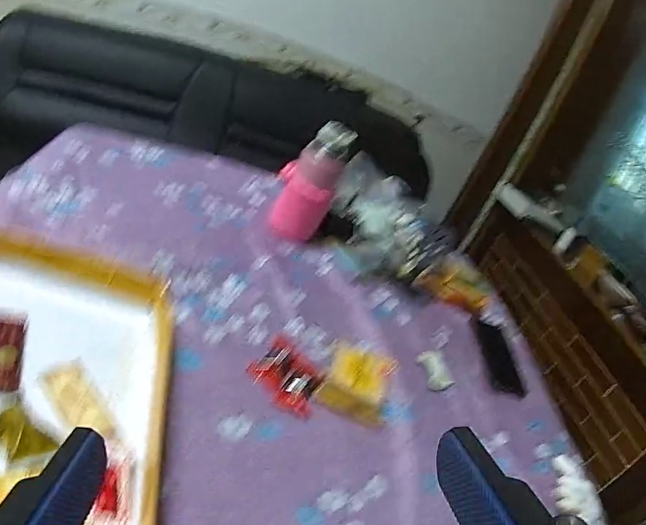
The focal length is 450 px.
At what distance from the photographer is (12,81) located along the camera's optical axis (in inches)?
46.99

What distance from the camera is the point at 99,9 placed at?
1.390m

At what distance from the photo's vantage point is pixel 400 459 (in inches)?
16.40

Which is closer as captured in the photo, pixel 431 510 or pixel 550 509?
pixel 431 510

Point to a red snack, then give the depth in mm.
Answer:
(286, 376), 435 mm

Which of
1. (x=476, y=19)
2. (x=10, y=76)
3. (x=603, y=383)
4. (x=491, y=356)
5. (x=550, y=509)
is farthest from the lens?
(x=476, y=19)

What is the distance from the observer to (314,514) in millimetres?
324

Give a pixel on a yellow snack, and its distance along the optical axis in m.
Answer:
(355, 380), 0.462 m

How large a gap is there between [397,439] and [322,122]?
1.402m

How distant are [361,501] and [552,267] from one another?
1.199m

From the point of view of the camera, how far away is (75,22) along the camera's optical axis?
127.3 centimetres

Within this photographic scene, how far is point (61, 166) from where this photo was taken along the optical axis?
0.576m

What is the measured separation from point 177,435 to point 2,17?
5.610 feet

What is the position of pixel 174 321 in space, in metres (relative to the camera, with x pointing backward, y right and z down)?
(-0.438, -0.151, 0.059)

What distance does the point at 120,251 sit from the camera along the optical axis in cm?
48.7

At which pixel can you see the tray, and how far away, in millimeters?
[159,415], 290 millimeters

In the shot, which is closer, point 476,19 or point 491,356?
point 491,356

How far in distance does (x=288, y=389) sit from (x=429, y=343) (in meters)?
0.274

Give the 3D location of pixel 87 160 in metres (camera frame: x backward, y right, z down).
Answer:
(-0.623, -0.362, -0.169)

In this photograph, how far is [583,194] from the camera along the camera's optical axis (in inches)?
61.14
